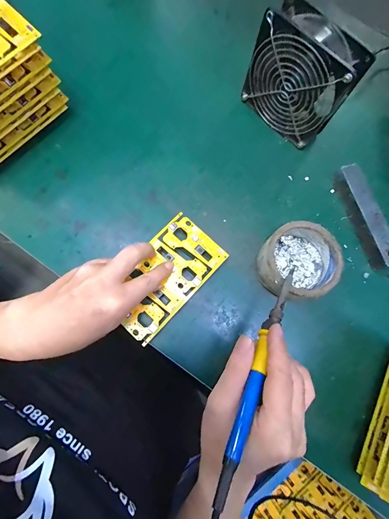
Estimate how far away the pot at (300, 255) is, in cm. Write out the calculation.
Edge pixels: (255, 260), (343, 260)
Real size ~ 10.3 cm
Size in pixels = 343 - 255 = 88 px
Focal length ~ 270 px
Depth = focal length * real size / size in pixels = 270 * 10.3 / 88 = 31.6 cm
